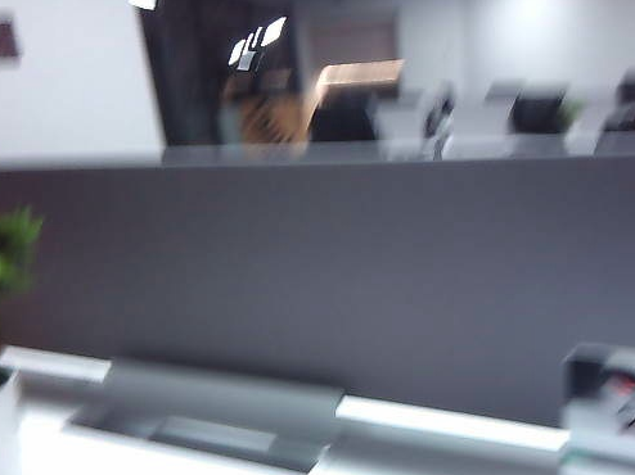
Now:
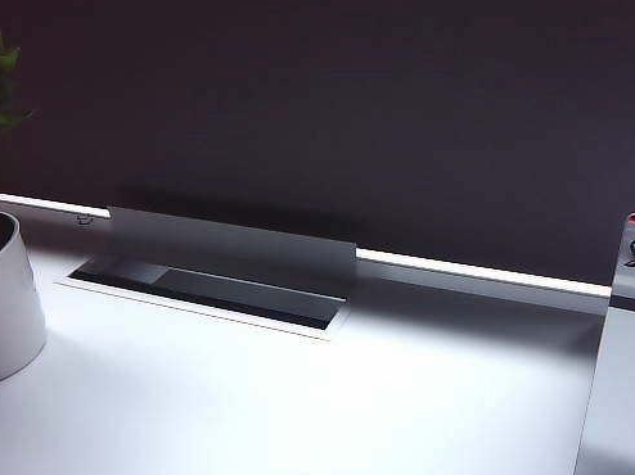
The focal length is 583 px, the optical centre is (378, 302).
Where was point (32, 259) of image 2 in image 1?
[28, 408]
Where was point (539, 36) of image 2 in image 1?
[493, 206]
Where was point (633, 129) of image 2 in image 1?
[583, 282]
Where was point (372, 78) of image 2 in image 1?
[354, 242]
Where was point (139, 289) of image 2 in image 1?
[127, 435]
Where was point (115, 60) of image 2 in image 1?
[132, 229]
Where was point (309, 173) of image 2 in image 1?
[297, 325]
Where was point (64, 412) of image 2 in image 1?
out of view
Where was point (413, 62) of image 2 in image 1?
[389, 228]
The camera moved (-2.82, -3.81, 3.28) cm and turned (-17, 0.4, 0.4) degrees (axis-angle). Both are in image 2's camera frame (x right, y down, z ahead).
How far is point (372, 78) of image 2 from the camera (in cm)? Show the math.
Same point in image 1: (354, 242)
Lens distortion: small
Corrected for the turn = (354, 242) rotated by (17, -0.4, -0.4) degrees = (347, 56)
Shift in x = 347 − 372 = -25 px
Pixels from centre = 347 − 378 = -31 px
Depth = (focal length × move right − pixels from centre × move ahead) / shift = (583 × (-2.82) − (-31) × 3.28) / (-25) = (-1644.06 − (-101.68)) / (-25) = -1542.38 / (-25) = 61.7 cm
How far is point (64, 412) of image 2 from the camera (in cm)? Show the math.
Same point in image 1: out of view, so can't triangulate
Depth ≈ 57.5 cm
